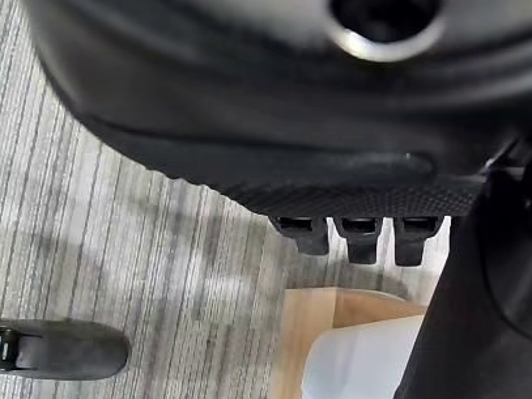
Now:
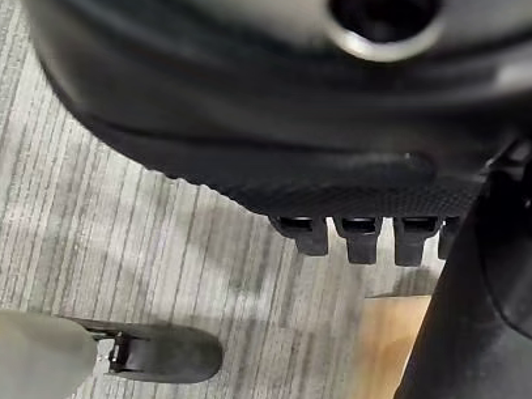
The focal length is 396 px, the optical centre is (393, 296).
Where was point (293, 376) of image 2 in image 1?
[210, 369]
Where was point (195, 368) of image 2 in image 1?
[97, 364]
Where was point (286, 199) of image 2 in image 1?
on the gripper
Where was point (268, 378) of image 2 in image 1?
[182, 372]
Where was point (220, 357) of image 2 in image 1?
[126, 352]
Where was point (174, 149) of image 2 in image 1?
on the gripper
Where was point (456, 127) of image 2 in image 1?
on the gripper
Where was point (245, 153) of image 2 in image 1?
on the gripper
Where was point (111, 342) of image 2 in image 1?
out of view
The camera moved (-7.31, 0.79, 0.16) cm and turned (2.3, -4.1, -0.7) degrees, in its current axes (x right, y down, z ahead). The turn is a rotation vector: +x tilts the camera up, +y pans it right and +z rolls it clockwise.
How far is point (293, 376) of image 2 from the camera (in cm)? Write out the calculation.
In image 1: (210, 369)
Lens distortion: small
Corrected for the turn = (210, 369) rotated by (-2.3, 4.1, 0.7) degrees = (241, 381)
Parallax in x = 241 - 293 = -52 px
Pixels from centre = 241 - 393 = -152 px
Depth = (focal length · move right - pixels from centre · move ahead) / parallax = (396 · (-7.31) - (-152) · 0.16) / (-52) = (-2894.76 - (-24.32)) / (-52) = -2870.44 / (-52) = 55.2 cm
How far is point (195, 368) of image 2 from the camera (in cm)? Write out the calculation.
In image 1: (97, 364)
Lens distortion: small
Corrected for the turn = (97, 364) rotated by (-2.3, 4.1, 0.7) degrees = (136, 373)
Parallax in x = 136 - 195 = -59 px
Pixels from centre = 136 - 393 = -257 px
Depth = (focal length · move right - pixels from centre · move ahead) / parallax = (396 · (-7.31) - (-257) · 0.16) / (-59) = (-2894.76 - (-41.12)) / (-59) = -2853.64 / (-59) = 48.4 cm
